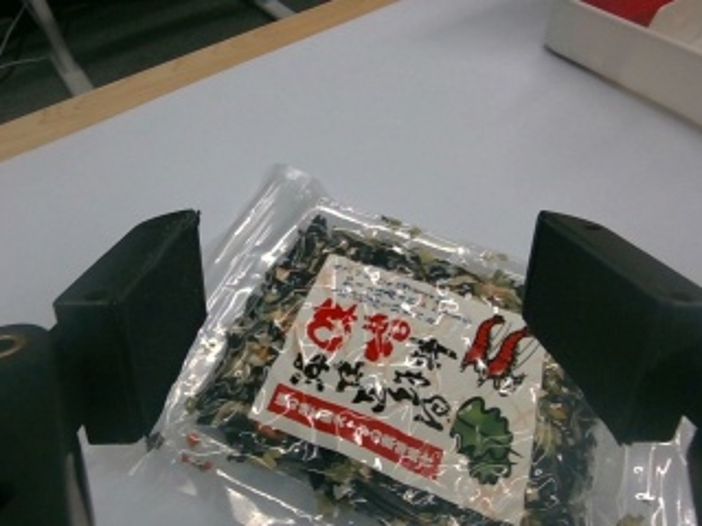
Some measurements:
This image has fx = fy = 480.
1. packet visible? (yes/no)
yes
2. Report the point-to-point distance between the surface at (x=387, y=27) and the surface at (x=503, y=478). Answer in a sentence.
The vector from the surface at (x=387, y=27) to the surface at (x=503, y=478) has a length of 15.6 inches.
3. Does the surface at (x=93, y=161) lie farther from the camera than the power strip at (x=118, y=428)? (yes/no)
This image doesn't seem to have a power strip in it.
4. Can you tell how far the surface at (x=312, y=75) is from the camera? Answer in a sentence.
Seen from the camera, the surface at (x=312, y=75) lies at a depth of 15.4 inches.
